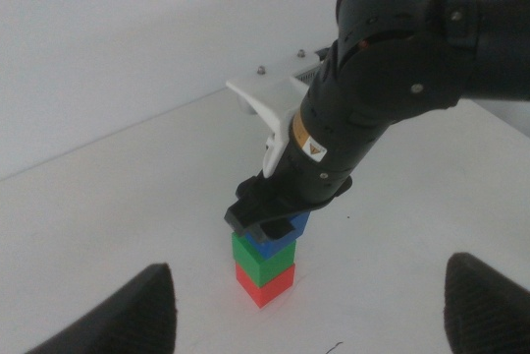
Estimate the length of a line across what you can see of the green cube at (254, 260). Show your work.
Physical size ≈ 6.3 cm
Endpoints: (234, 258), (289, 265)
Size in pixels = sqrt((289 - 234)^2 + (265 - 258)^2) = 55 px
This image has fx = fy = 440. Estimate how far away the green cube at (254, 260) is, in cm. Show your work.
Depth = focal length * physical size / size in pixels = 440 * 6.3 / 55 = 50.4 cm
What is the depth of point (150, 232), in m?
0.607
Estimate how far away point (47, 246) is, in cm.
58.3
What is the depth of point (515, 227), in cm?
64.4
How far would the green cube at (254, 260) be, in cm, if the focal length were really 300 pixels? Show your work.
Depth = focal length * physical size / size in pixels = 300 * 6.3 / 55 = 34.4 cm
